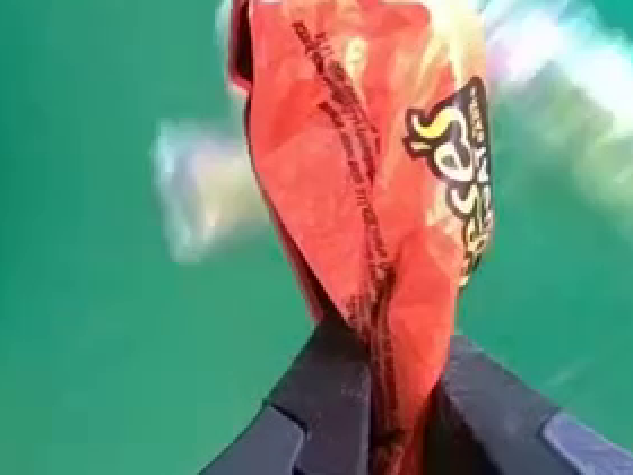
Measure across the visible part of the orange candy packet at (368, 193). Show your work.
Actual span ≈ 2.6 cm
Edges: (268, 199), (490, 186)
Span in the image = √((490 - 268)² + (199 - 186)²) = 222 px
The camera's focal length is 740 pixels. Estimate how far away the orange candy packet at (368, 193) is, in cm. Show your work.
Distance = focal length × actual span / span in the image = 740 × 2.6 / 222 = 8.7 cm
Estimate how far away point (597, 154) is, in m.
0.20
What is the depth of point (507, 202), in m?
0.21
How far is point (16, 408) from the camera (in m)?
0.22
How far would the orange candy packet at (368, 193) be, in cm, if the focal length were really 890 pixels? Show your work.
Distance = focal length × actual span / span in the image = 890 × 2.6 / 222 = 10.4 cm
